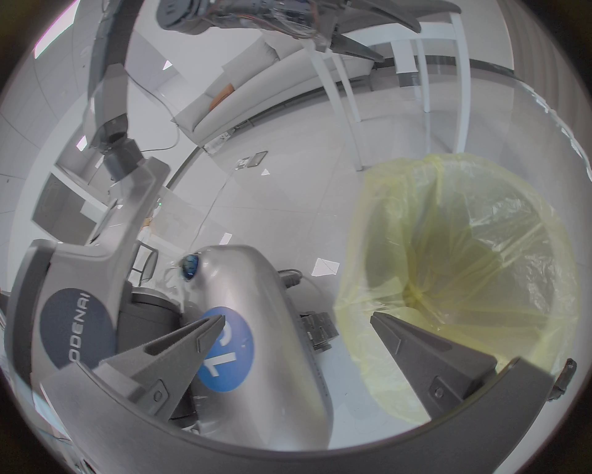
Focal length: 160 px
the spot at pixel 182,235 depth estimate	101.8 cm.
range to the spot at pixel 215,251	24.8 cm.
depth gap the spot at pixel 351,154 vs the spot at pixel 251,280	26.9 cm.
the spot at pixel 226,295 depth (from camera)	19.0 cm.
